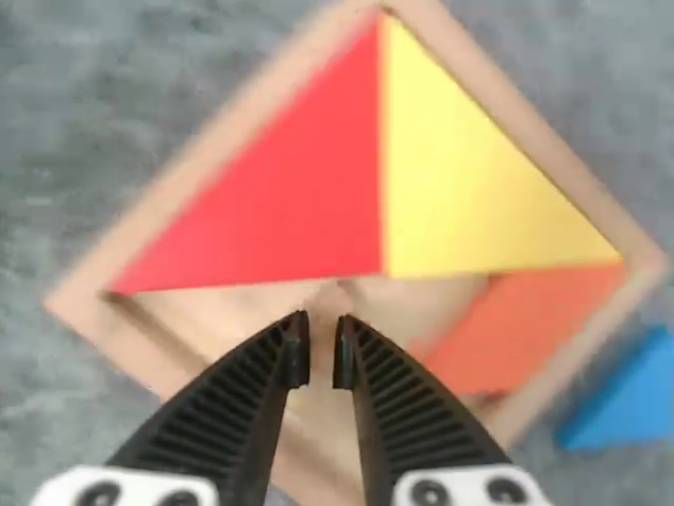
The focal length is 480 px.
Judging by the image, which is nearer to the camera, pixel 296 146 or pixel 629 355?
pixel 296 146

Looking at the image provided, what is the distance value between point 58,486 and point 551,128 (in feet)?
0.473

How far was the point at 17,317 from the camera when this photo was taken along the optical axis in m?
0.126

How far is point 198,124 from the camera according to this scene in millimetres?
127

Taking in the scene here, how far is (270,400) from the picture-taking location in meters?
0.097

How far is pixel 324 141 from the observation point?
122mm

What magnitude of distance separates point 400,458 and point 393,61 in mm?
93

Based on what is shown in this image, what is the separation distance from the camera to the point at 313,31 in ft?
0.397

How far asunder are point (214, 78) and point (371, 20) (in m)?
0.043

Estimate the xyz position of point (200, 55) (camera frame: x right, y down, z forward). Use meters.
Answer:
(-0.034, -0.050, 0.125)

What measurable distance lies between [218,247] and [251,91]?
40 mm

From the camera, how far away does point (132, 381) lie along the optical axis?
0.430 feet

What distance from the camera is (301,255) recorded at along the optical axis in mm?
123

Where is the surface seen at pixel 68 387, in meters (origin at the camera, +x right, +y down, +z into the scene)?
(-0.071, 0.038, 0.129)

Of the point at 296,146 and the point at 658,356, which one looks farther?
the point at 658,356

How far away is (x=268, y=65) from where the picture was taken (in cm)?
12.0

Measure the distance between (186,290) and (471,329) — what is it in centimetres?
7.8

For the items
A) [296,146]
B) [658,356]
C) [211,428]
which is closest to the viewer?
[211,428]

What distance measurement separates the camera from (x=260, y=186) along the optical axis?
0.398 feet

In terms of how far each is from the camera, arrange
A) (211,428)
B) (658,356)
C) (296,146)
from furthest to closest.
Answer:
(658,356)
(296,146)
(211,428)

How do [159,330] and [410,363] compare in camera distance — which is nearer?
[410,363]

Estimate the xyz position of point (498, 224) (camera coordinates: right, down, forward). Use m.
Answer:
(0.045, -0.006, 0.129)
